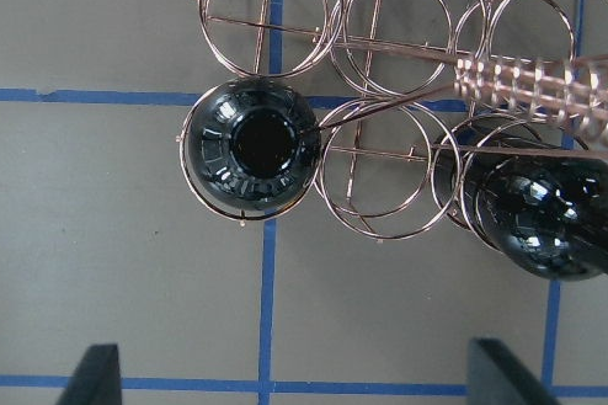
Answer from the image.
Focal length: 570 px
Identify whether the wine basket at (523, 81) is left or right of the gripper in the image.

right

